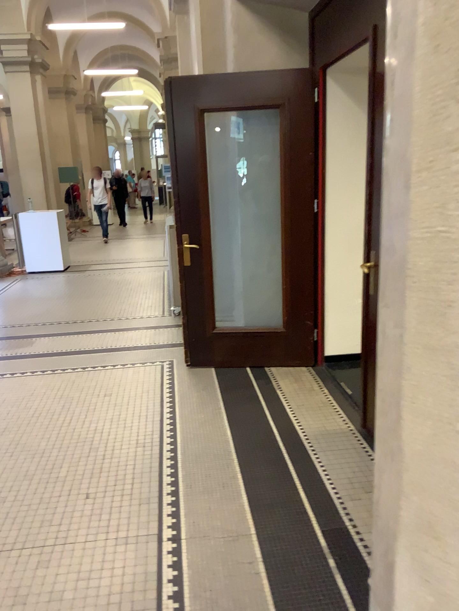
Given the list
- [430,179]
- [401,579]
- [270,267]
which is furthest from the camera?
[270,267]

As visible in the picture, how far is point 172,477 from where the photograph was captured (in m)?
2.61

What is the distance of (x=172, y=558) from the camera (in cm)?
206

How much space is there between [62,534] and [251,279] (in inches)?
95.2

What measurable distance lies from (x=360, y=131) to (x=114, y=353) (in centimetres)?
271

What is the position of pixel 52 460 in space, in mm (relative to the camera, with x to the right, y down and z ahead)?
(-987, 873, 2812)

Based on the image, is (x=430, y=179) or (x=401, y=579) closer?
(x=430, y=179)

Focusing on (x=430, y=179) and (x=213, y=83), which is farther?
(x=213, y=83)

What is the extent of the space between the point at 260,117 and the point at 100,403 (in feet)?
7.80

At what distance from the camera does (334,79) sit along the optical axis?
3457 millimetres

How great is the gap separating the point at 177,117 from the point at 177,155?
10.2 inches

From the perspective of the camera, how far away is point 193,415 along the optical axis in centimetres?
328

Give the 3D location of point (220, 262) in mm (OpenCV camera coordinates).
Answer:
(-85, -331, 4074)

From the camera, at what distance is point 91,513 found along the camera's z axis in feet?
7.75

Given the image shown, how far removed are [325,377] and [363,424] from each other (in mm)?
1112

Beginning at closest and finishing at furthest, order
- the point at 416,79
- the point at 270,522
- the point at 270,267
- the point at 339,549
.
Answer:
the point at 416,79
the point at 339,549
the point at 270,522
the point at 270,267

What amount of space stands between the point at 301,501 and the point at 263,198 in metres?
2.31

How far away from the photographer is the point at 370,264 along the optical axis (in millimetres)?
1401

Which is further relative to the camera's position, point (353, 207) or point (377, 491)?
point (353, 207)

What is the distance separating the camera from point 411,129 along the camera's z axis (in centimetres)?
95

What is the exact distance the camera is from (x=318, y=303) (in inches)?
154

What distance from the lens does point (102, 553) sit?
82.9 inches

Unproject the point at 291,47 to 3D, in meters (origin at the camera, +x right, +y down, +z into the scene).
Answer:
(0.43, -1.82, 3.60)
